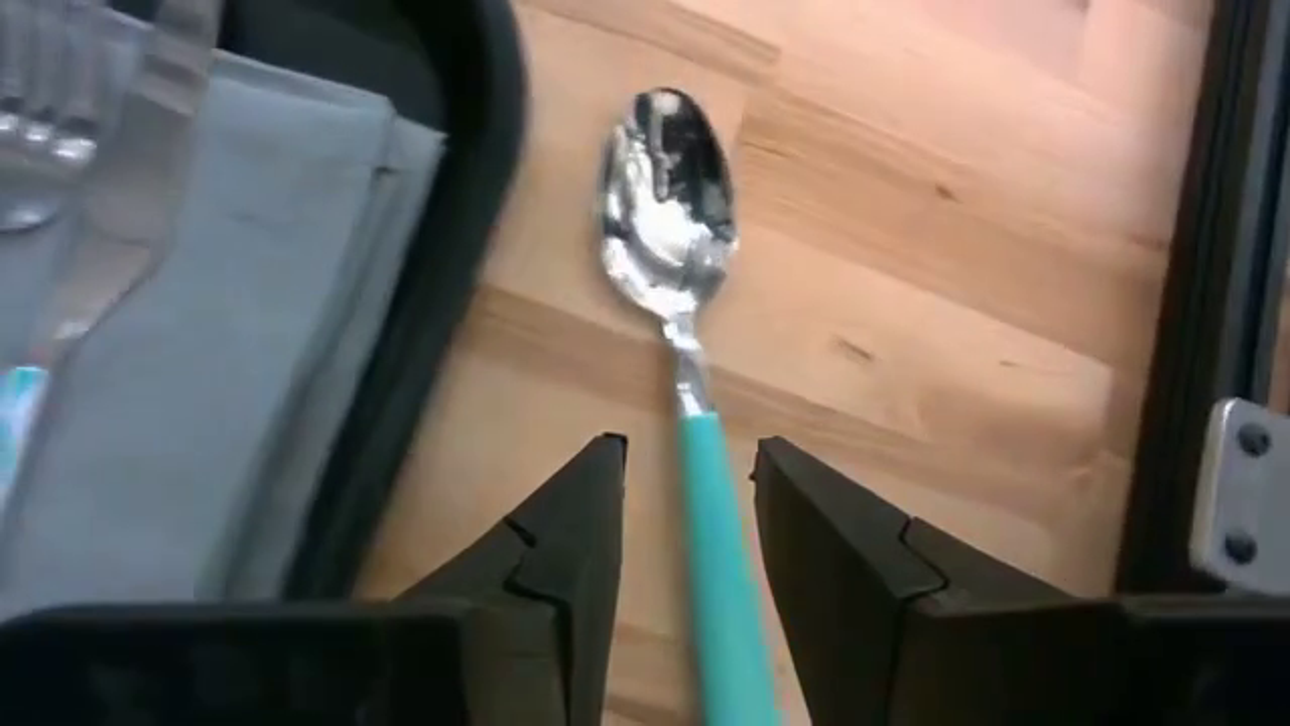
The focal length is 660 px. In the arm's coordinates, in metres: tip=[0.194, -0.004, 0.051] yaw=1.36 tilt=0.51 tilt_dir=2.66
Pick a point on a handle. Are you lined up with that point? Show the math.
Handle: pixel (736, 674)
Spot straight below the gripper: (643, 462)
Offset right in the image ~ 0.021 m
Offset up in the image ~ -0.052 m
Image right, in the arm's axes = (cos(yaw), sin(yaw)) = (cos(1.36), sin(1.36)) = (0.209, 0.978)
Image up, in the arm's axes = (-sin(yaw), cos(yaw)) = (-0.978, 0.209)
Move = offset right * image right + offset up * image up = 0.021 * (0.209, 0.978) + (-0.052) * (-0.978, 0.209) = (0.055, 0.010) m
New position = tip + move = (0.194, -0.004) + (0.055, 0.010) = (0.249, 0.006) m
Length of the move = sqrt(0.055**2 + 0.010**2) = 0.056 m
Lined up (within 0.02 m)? 0.056 >= 0.02, so no
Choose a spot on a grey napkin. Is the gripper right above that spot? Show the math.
Grey napkin: pixel (176, 386)
Spot straight below the gripper: (643, 462)
Offset right in the image ~ -0.116 m
Offset up in the image ~ 0.018 m
Image right, in the arm's axes = (cos(yaw), sin(yaw)) = (cos(1.36), sin(1.36)) = (0.209, 0.978)
Image up, in the arm's axes = (-sin(yaw), cos(yaw)) = (-0.978, 0.209)
Move = offset right * image right + offset up * image up = -0.116 * (0.209, 0.978) + 0.018 * (-0.978, 0.209) = (-0.042, -0.110) m
New position = tip + move = (0.194, -0.004) + (-0.042, -0.110) = (0.152, -0.114) m
Length of the move = sqrt((-0.042)**2 + (-0.110)**2) = 0.118 m
Lined up (within 0.02 m)? 0.118 >= 0.02, so no
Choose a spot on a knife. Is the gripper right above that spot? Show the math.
Knife: pixel (132, 198)
Spot straight below the gripper: (643, 462)
Offset right in the image ~ -0.132 m
Offset up in the image ~ 0.065 m
Image right, in the arm's axes = (cos(yaw), sin(yaw)) = (cos(1.36), sin(1.36)) = (0.209, 0.978)
Image up, in the arm's axes = (-sin(yaw), cos(yaw)) = (-0.978, 0.209)
Move = offset right * image right + offset up * image up = -0.132 * (0.209, 0.978) + 0.065 * (-0.978, 0.209) = (-0.091, -0.116) m
New position = tip + move = (0.194, -0.004) + (-0.091, -0.116) = (0.103, -0.120) m
Length of the move = sqrt((-0.091)**2 + (-0.116)**2) = 0.147 m
Lined up (within 0.02 m)? 0.147 >= 0.02, so no
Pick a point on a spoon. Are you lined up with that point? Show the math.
Spoon: pixel (670, 240)
Spot straight below the gripper: (643, 462)
Offset right in the image ~ 0.006 m
Offset up in the image ~ 0.060 m
Image right, in the arm's axes = (cos(yaw), sin(yaw)) = (cos(1.36), sin(1.36)) = (0.209, 0.978)
Image up, in the arm's axes = (-sin(yaw), cos(yaw)) = (-0.978, 0.209)
Move = offset right * image right + offset up * image up = 0.006 * (0.209, 0.978) + 0.060 * (-0.978, 0.209) = (-0.057, 0.018) m
New position = tip + move = (0.194, -0.004) + (-0.057, 0.018) = (0.137, 0.014) m
Length of the move = sqrt((-0.057)**2 + 0.018**2) = 0.060 m
Lined up (within 0.02 m)? 0.060 >= 0.02, so no
